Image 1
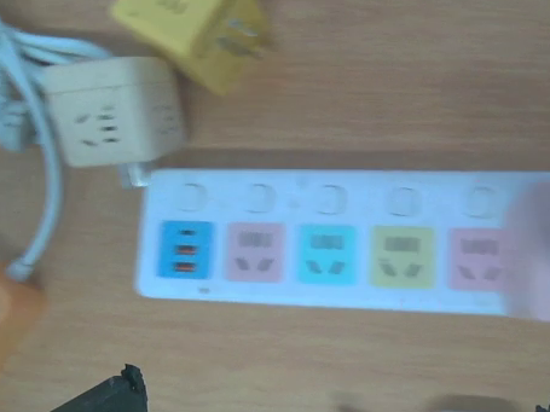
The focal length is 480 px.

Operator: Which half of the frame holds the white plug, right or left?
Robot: left
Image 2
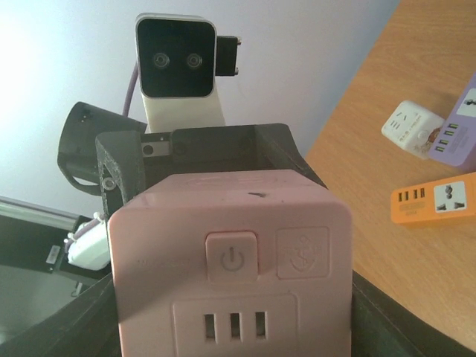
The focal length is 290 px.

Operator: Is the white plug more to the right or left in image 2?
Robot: right
